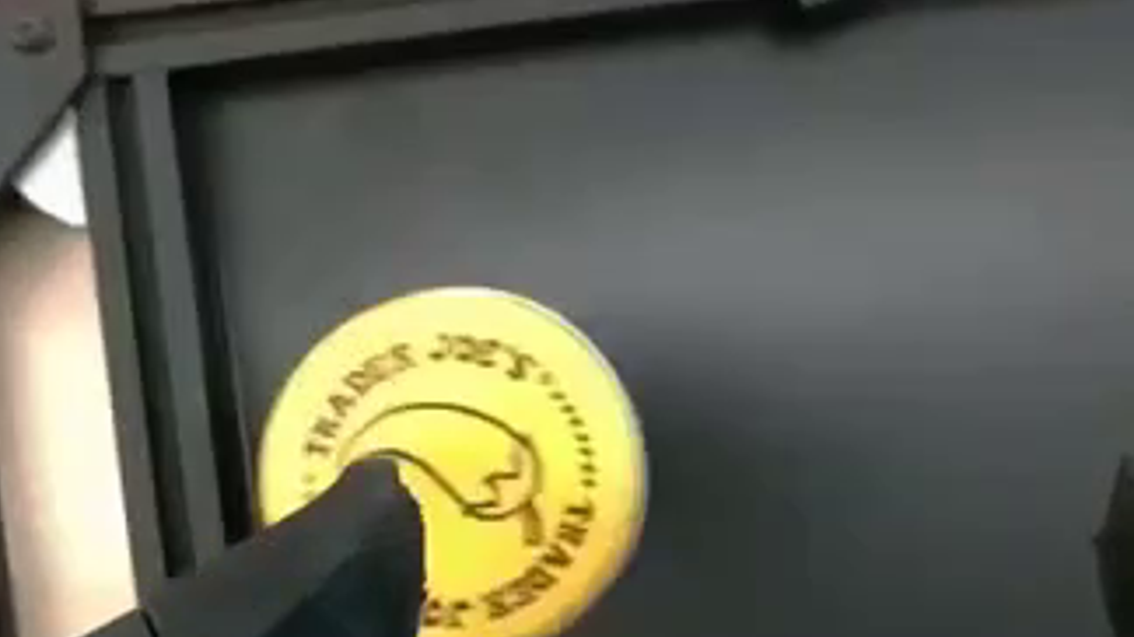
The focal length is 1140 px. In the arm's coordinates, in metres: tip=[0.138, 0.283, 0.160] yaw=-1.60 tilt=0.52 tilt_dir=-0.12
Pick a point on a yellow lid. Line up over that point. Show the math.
Yellow lid: at (453, 484)
Spot straight below the gripper: (669, 516)
Gap right in the image ≈ -0.033 m
Gap up in the image ≈ 0.004 m
Image right, in the arm's axes = (cos(yaw), sin(yaw)) = (cos(-1.60), sin(-1.60)) = (-0.029, -1.000)
Image up, in the arm's axes = (-sin(yaw), cos(yaw)) = (1.000, -0.029)
Move = gap right × image right + gap up × image up = -0.033 × (-0.029, -1.000) + 0.004 × (1.000, -0.029) = (0.005, 0.033) m
New position = tip + move = (0.138, 0.283) + (0.005, 0.033) = (0.143, 0.316) m
Distance to move = √(0.005² + 0.033²) = 0.033 m
Already lined up (within 0.02 m)? 0.033 ≥ 0.02, so no
